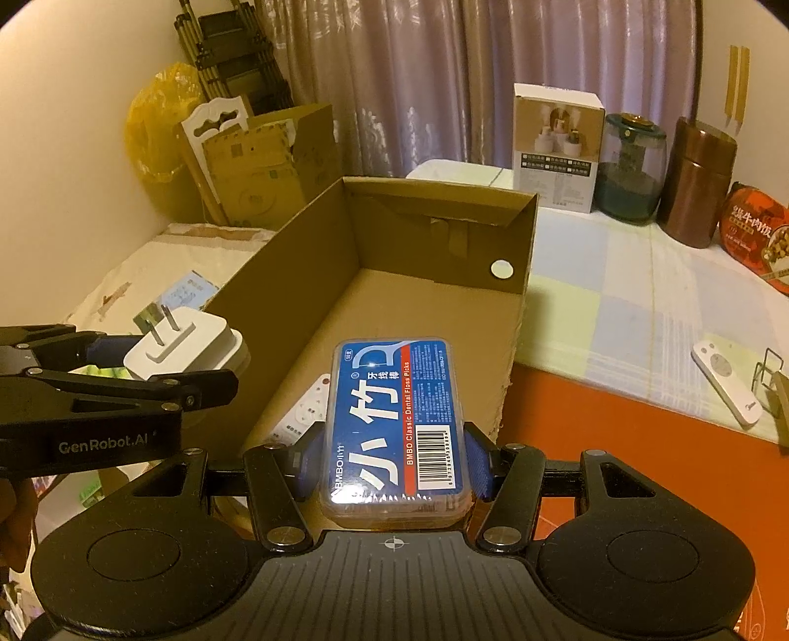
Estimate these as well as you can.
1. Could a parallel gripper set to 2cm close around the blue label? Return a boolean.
False
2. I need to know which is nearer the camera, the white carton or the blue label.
The blue label.
